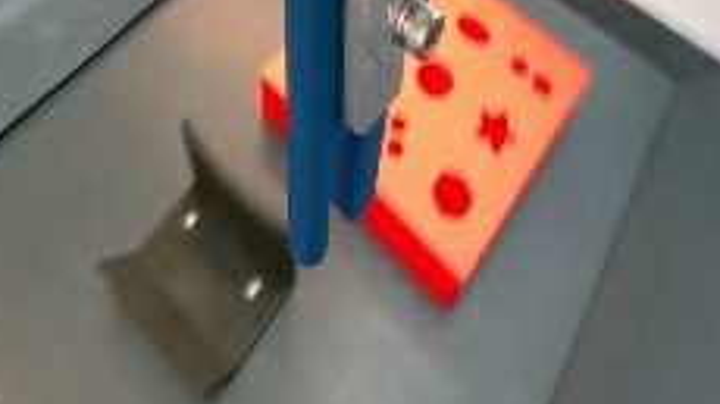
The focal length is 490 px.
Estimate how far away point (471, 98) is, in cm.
45.4
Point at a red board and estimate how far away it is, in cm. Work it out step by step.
Pixel: (468, 129)
Edge pixels: (383, 238), (522, 14)
Apparent size = √((522 − 383)² + (238 − 14)²) = 264 px
Physical size ≈ 23.6 cm
Distance from the camera = focal length × physical size / apparent size = 490 × 23.6 / 264 = 43.8 cm
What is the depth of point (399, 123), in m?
0.438
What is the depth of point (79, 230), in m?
0.435
